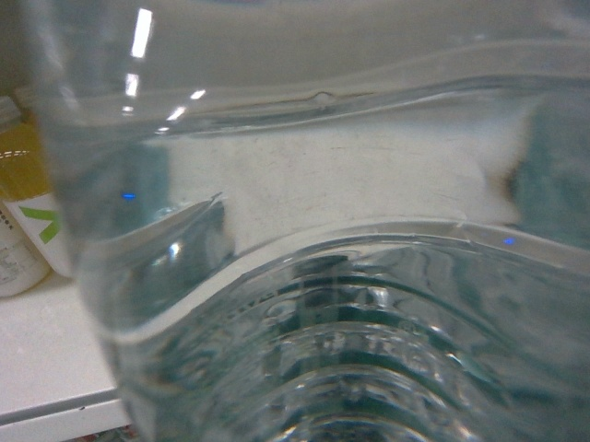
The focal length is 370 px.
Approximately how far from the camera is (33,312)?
0.360m
